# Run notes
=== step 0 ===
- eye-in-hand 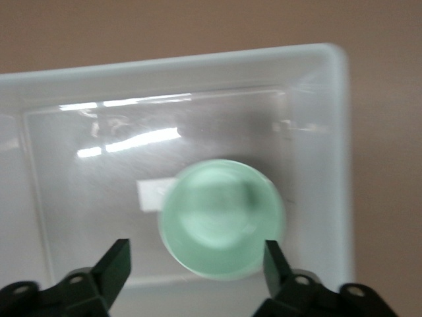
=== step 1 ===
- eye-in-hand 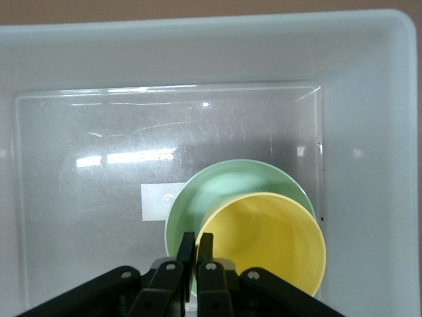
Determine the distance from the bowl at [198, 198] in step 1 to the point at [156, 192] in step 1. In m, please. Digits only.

0.050

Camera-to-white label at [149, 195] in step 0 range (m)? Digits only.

0.294

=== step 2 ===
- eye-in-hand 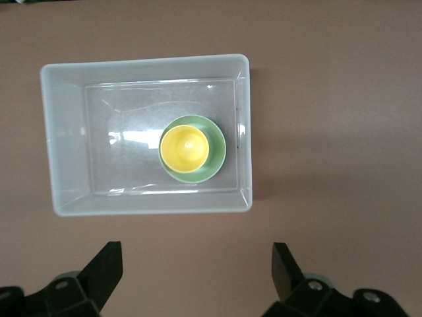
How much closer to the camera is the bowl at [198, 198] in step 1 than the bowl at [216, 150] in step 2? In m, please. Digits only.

0.227

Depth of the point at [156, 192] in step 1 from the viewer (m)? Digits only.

0.246

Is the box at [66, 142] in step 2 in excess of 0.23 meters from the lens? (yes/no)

yes

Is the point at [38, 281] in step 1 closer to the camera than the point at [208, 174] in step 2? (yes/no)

yes

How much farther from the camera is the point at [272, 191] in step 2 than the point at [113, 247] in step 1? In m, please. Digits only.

0.251

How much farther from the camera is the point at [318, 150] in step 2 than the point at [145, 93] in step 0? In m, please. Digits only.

0.215

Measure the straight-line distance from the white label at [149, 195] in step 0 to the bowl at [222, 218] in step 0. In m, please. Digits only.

0.089

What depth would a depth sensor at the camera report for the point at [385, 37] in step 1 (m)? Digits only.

0.154

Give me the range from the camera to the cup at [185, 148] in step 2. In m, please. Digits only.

0.426

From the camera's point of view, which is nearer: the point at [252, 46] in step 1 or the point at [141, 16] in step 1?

point at [252, 46] in step 1

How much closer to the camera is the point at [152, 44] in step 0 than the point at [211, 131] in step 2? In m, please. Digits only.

0.168

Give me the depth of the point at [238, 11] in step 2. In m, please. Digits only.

0.467

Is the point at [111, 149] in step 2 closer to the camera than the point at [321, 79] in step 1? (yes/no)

no

